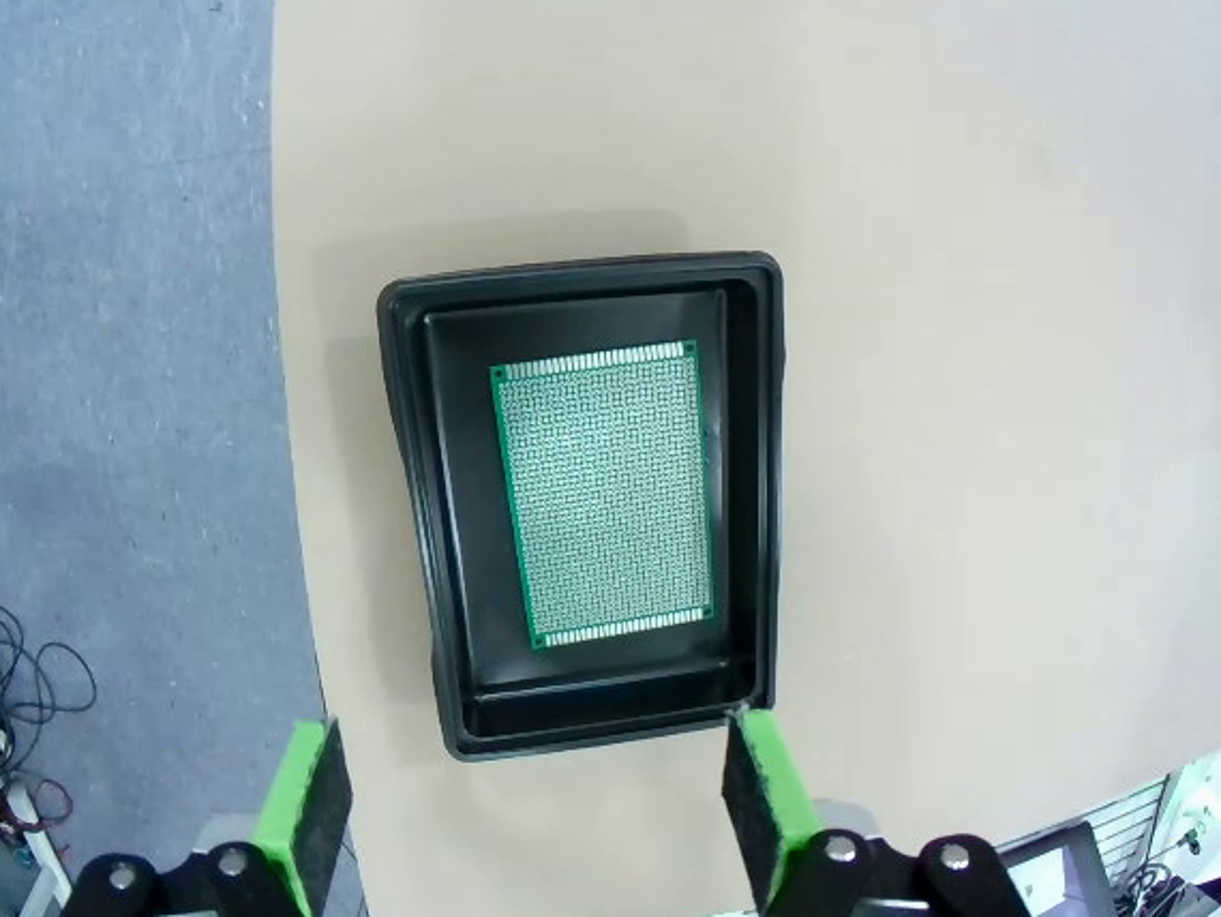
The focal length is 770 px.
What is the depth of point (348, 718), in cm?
32.4
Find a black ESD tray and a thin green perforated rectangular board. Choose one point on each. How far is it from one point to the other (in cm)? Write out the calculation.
Black ESD tray: pixel (508, 699), depth ≈ 31.9 cm
Thin green perforated rectangular board: pixel (600, 427), depth ≈ 29.1 cm
Difference in the image plane ≈ 11.8 cm
Depth difference = 31.9 − 29.1 = 2.8 cm
Total distance = √(difference in the image plane² + depth difference²) = √(11.8² + 2.8²) = 12.1 cm
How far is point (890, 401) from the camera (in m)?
0.30
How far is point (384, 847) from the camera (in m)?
0.35
